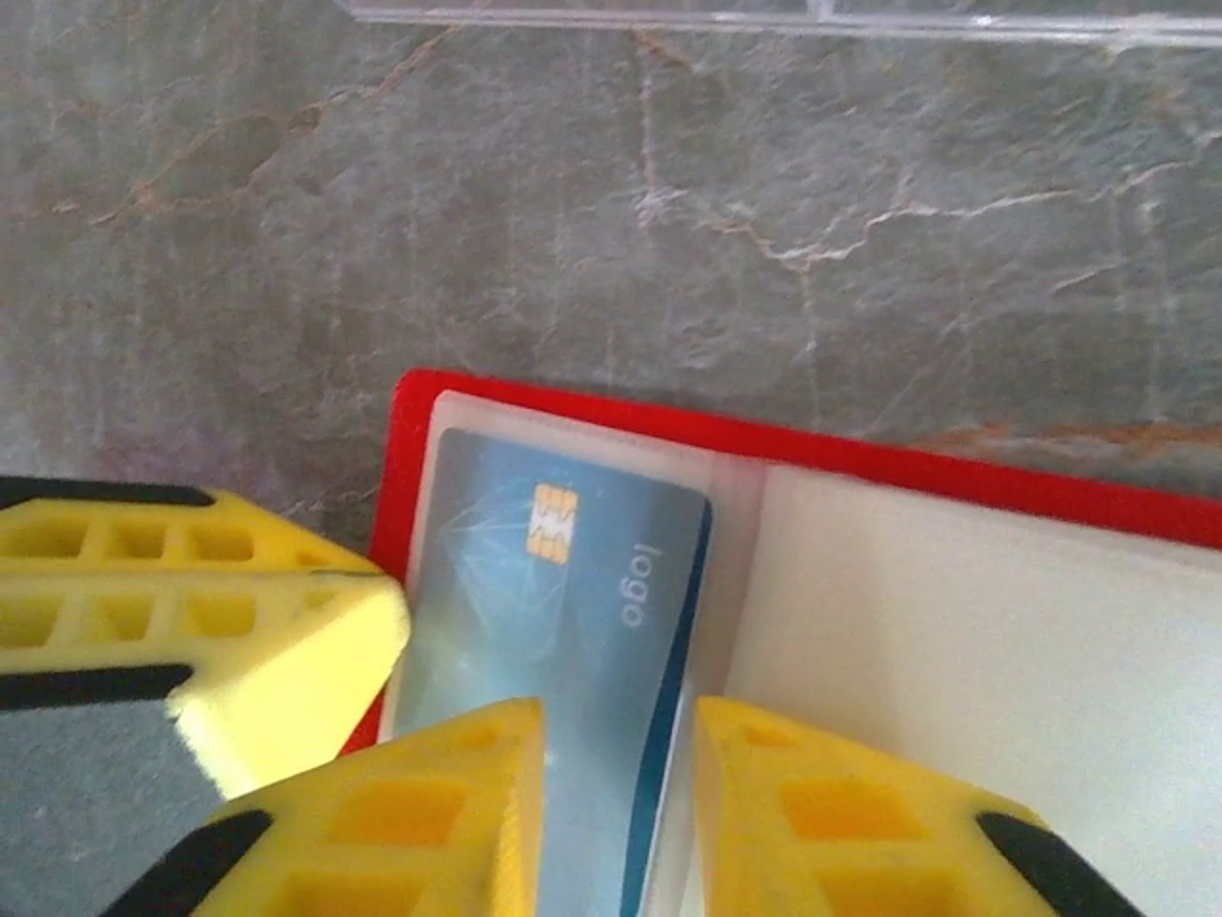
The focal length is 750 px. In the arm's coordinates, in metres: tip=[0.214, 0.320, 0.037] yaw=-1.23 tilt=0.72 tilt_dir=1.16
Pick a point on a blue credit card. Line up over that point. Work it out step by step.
Blue credit card: at (562, 564)
Spot straight below the gripper: (671, 705)
Error right in the picture ≈ -0.019 m
Error up in the picture ≈ 0.018 m
Picture right, in the arm's axes = (cos(yaw), sin(yaw)) = (cos(-1.23), sin(-1.23)) = (0.334, -0.942)
Picture up, in the arm's axes = (-sin(yaw), cos(yaw)) = (0.942, 0.334)
Move = error right × picture right + error up × picture up = -0.019 × (0.334, -0.942) + 0.018 × (0.942, 0.334) = (0.011, 0.024) m
New position = tip + move = (0.214, 0.320) + (0.011, 0.024) = (0.225, 0.344) m
Distance to move = √(0.011² + 0.024²) = 0.026 m
Lined up already (within 0.02 m)? 0.026 ≥ 0.02, so no
